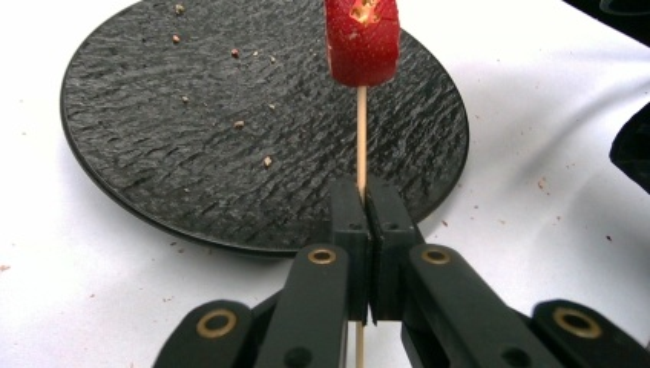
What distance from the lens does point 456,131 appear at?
18.3 cm

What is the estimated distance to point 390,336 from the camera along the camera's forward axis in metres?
0.130

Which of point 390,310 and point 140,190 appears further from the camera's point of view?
point 140,190

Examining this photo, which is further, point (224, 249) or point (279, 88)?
point (279, 88)

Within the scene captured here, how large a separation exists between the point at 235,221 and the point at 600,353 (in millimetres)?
111

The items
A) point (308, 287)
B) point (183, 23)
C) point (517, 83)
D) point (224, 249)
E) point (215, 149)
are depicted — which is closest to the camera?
point (308, 287)

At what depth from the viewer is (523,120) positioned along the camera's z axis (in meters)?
0.237

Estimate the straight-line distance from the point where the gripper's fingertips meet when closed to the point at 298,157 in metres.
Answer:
0.062

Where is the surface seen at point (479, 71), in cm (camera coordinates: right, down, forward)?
(12.3, -9.1, 26.5)

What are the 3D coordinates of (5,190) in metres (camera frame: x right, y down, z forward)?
(-0.136, 0.003, 0.140)

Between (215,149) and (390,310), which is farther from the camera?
(215,149)

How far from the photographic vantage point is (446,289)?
6.1 cm

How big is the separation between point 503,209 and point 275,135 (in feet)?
0.432

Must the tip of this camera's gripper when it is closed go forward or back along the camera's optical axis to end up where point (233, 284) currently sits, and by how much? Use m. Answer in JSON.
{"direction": "forward", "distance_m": 0.021}

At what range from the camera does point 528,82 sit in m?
0.269

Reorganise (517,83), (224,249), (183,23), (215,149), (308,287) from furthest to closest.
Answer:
(517,83) > (183,23) > (215,149) > (224,249) > (308,287)

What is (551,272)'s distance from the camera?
0.166 meters

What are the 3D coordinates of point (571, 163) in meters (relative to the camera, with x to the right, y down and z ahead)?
(0.163, -0.014, 0.218)

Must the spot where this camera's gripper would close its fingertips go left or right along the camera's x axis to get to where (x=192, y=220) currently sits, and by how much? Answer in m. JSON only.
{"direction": "left", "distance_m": 0.059}

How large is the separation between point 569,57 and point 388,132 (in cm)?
24.3

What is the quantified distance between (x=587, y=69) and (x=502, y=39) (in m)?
0.081

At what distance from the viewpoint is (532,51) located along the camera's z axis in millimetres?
302

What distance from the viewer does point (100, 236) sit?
5.36 inches

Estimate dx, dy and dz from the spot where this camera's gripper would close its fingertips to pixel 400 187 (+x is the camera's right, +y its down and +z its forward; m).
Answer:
(0.026, -0.006, 0.044)

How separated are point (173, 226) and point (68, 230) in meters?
0.053

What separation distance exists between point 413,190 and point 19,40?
239 mm

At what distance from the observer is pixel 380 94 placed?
20.6cm
